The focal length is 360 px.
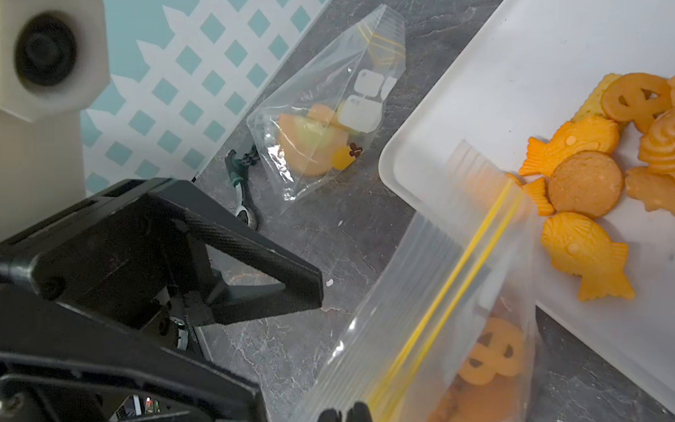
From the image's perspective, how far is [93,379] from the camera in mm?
100

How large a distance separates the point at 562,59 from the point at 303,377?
1.114 ft

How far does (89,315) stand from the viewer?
0.104 metres

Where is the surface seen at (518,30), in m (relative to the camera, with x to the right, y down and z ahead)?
(0.171, -0.158, 0.351)

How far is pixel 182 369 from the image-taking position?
0.102 metres

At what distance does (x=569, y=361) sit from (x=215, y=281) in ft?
0.710

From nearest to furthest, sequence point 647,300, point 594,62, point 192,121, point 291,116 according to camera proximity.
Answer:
point 647,300 → point 594,62 → point 291,116 → point 192,121

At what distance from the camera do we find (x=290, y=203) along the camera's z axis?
41.6cm

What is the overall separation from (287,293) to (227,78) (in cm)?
55.1

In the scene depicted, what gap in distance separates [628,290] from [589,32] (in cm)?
20.9

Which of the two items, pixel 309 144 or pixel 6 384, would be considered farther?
pixel 309 144

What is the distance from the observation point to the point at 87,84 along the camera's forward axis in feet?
0.364

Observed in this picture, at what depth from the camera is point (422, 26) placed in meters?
0.437

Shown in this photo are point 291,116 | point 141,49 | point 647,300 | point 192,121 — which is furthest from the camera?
point 192,121

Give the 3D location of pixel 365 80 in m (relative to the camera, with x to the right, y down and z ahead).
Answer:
(0.024, -0.105, 0.321)

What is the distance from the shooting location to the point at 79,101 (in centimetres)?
11.0

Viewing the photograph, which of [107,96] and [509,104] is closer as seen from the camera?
[509,104]

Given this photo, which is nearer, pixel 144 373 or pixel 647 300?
pixel 144 373

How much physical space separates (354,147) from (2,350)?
30.6 cm

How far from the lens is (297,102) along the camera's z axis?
36.9 centimetres

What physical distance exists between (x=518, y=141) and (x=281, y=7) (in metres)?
0.487

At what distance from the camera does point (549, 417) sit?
0.214m

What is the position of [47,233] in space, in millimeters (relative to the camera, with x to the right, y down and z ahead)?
(-99, 7, 123)
